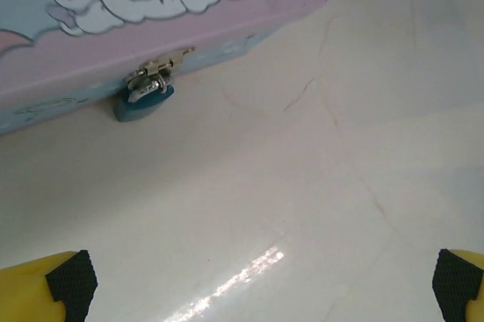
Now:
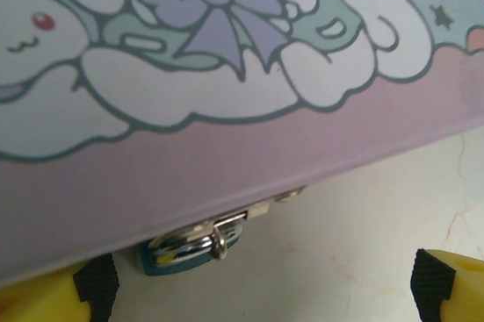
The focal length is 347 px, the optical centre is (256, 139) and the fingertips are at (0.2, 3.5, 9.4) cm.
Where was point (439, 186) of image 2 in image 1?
[303, 61]
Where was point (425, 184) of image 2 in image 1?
[293, 58]
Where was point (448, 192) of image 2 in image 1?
[309, 65]
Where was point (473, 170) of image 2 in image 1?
[329, 55]
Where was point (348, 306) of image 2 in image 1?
[230, 117]
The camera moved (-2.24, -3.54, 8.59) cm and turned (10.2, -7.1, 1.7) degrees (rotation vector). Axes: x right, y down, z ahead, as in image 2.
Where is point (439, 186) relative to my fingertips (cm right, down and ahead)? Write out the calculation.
Same point in image 1: (303, 61)
Lens distortion: small
Corrected for the turn = (303, 61) rotated by (-10.2, 7.1, -1.7) degrees = (345, 121)
Disparity in x = 345 - 439 = -94 px
Pixels from centre = 345 - 256 = 89 px
Depth = (focal length * move right - pixels from centre * move ahead) / disparity = (347 * (-2.24) - 89 * 8.59) / (-94) = (-777.28 - 764.51) / (-94) = -1541.79 / (-94) = 16.4 cm
Right of the camera: about 8.8 cm
Down from the camera: about 2.2 cm
Offset = (right, down, depth) - fingertips = (8.8, 2.2, 16.4) - (0.2, 3.5, 9.4) = (8.6, -1.3, 7.0) cm
Would the fingertips close on that exact spot? no
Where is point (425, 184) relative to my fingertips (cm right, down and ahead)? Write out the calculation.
Same point in image 1: (293, 58)
Lens distortion: small
Corrected for the turn = (293, 58) rotated by (-10.2, 7.1, -1.7) degrees = (334, 119)
Disparity in x = 334 - 425 = -91 px
Pixels from centre = 334 - 256 = 78 px
Depth = (focal length * move right - pixels from centre * move ahead) / disparity = (347 * (-2.24) - 78 * 8.59) / (-91) = (-777.28 - 670.02) / (-91) = -1447.3 / (-91) = 15.9 cm
Right of the camera = (x - centre x) * depth / focal length = (425 - 256) * 15.9 / 347 = 7.7 cm
Down from the camera = (y - centre y) * depth / focal length = (184 - 139) * 15.9 / 347 = 2.1 cm
Offset = (right, down, depth) - fingertips = (7.7, 2.1, 15.9) - (0.2, 3.5, 9.4) = (7.5, -1.4, 6.5) cm
Would the fingertips close on that exact spot? no
